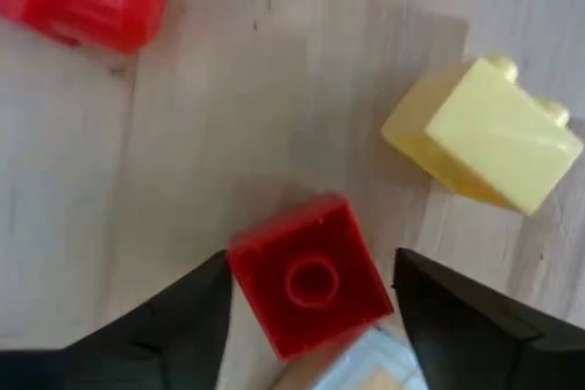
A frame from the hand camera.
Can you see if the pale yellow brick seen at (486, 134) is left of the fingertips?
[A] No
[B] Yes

A

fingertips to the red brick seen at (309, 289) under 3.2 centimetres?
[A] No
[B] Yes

B

